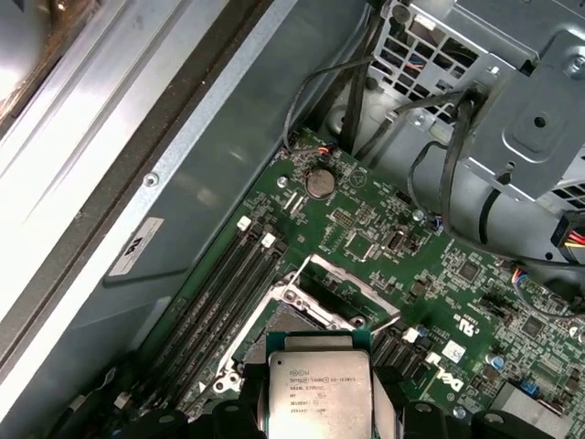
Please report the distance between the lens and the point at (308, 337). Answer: 15.1 cm.
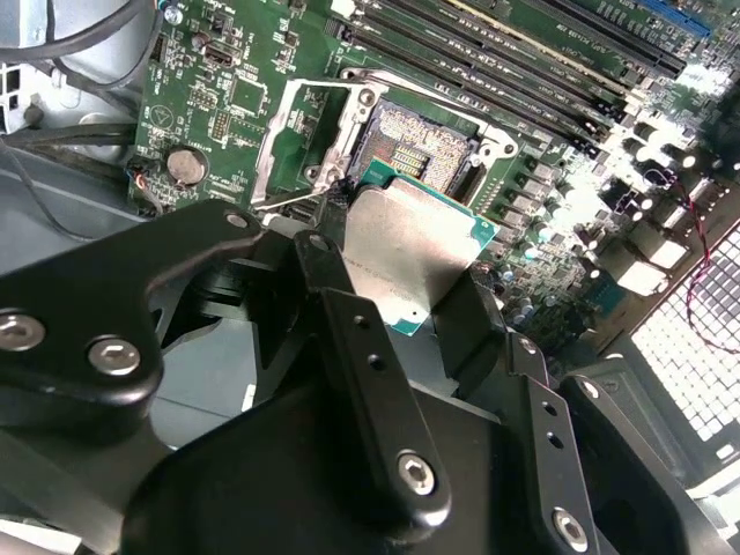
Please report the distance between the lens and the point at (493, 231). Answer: 14.8 cm.
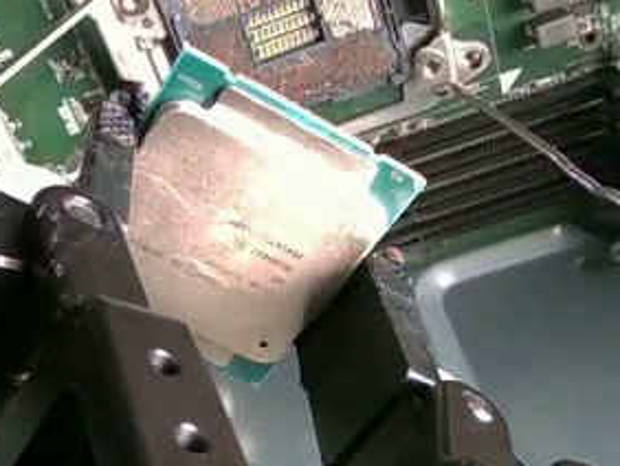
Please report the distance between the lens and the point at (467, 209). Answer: 28.2 cm.
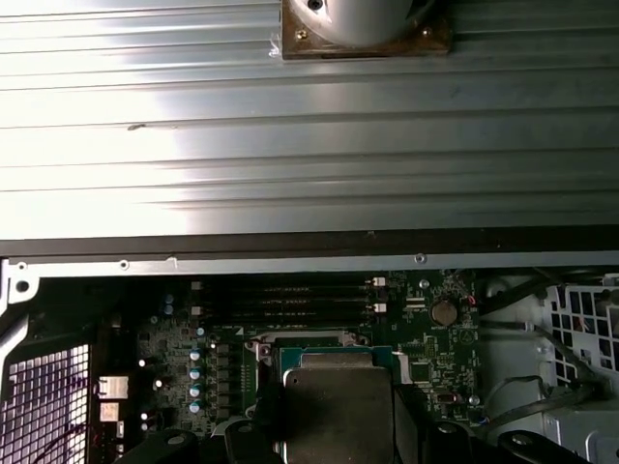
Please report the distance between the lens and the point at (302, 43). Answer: 36.5 cm.
